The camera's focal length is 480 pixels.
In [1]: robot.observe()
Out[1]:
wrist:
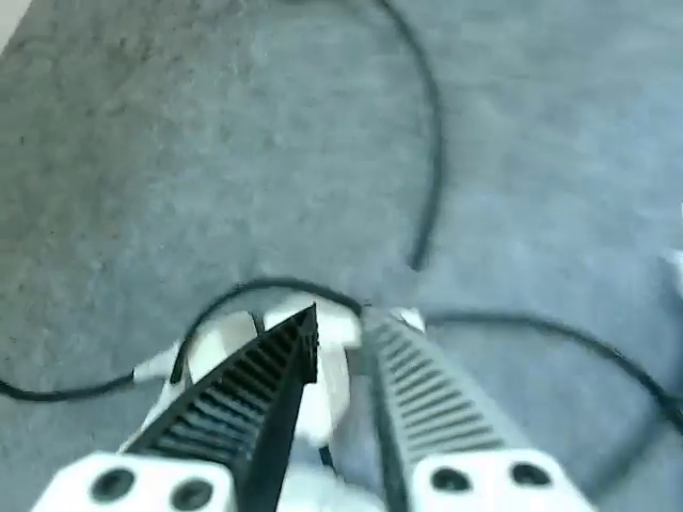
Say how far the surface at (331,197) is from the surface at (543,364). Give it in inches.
4.3 in
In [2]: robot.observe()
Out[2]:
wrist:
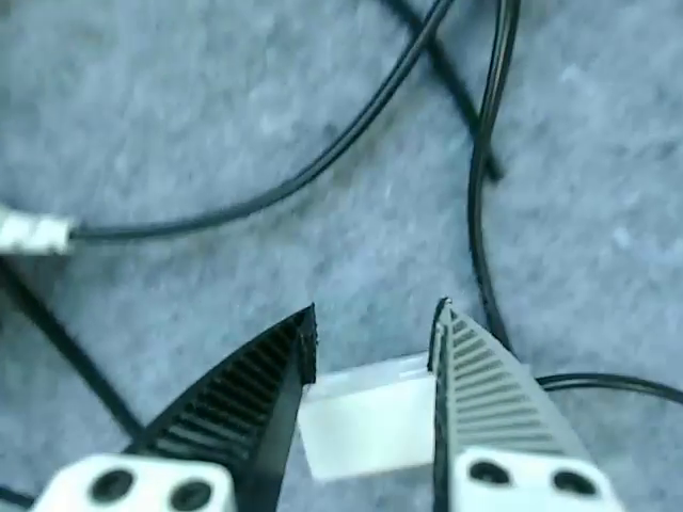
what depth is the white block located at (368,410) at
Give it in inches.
5.2 in
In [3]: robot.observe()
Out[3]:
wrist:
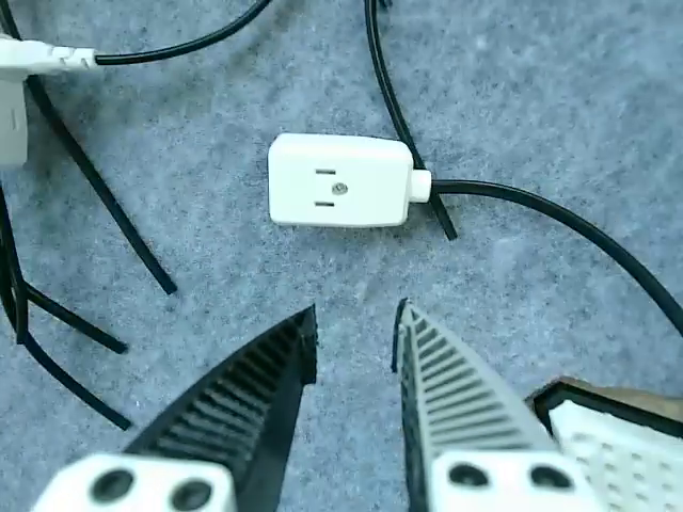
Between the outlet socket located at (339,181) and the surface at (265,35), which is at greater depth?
the surface at (265,35)
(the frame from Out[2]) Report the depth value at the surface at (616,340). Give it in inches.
5.3 in
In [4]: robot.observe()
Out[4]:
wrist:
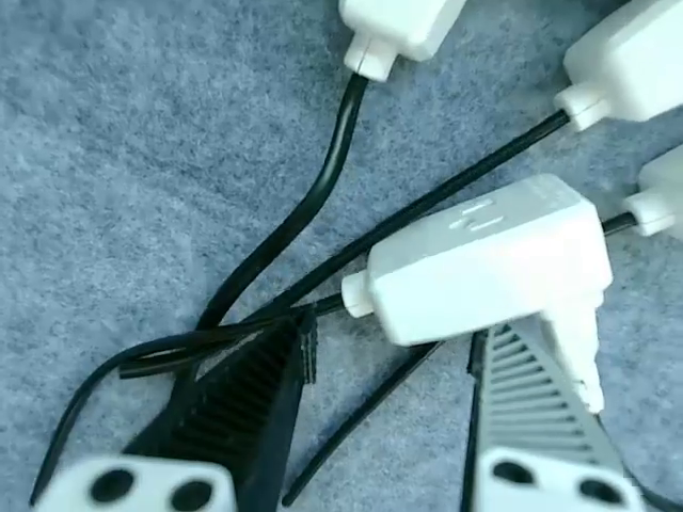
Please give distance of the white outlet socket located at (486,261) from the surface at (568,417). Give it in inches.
1.2 in
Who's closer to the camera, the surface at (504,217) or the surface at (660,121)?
the surface at (504,217)
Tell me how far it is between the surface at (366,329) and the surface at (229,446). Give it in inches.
2.5 in
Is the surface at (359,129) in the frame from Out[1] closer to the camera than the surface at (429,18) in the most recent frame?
nope
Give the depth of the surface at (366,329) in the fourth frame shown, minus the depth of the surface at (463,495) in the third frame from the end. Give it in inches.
2.7 in
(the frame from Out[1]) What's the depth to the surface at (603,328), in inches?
7.2 in
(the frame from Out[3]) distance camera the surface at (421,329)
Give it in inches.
4.6 in
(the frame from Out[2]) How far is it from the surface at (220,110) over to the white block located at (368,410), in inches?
3.5 in
